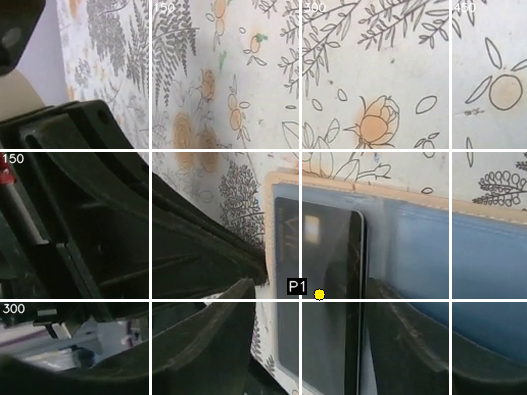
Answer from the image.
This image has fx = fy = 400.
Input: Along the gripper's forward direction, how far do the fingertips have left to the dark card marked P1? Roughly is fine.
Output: 1 centimetre
